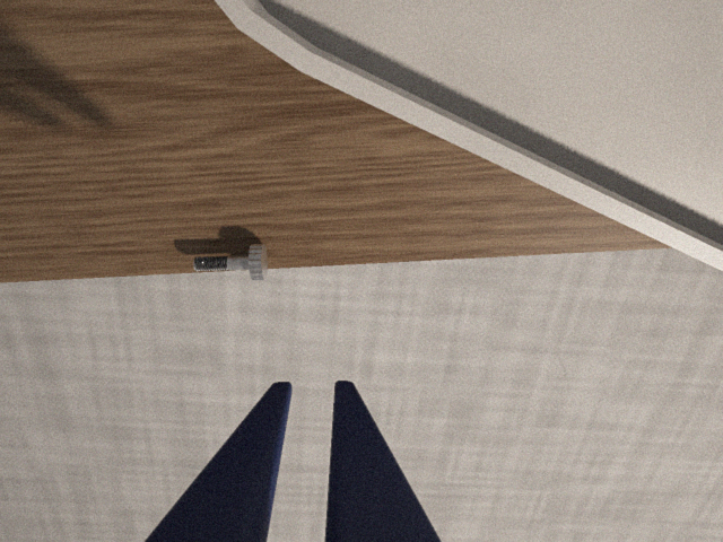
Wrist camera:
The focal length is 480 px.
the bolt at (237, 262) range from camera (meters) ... 0.16
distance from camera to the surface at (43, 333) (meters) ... 0.18
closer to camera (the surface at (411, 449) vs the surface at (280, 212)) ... surface at (280, 212)
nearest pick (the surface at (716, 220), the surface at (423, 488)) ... surface at (716, 220)
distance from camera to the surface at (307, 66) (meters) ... 0.11
